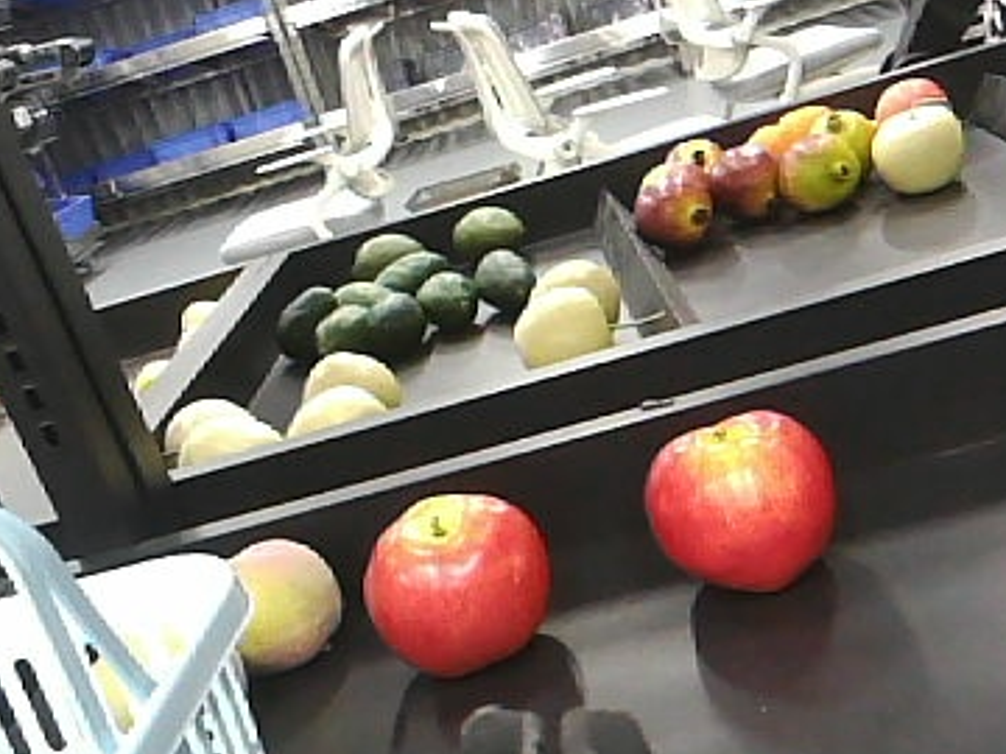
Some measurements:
The real width of the red apple at (741, 495) is roughly 3.8 inches.
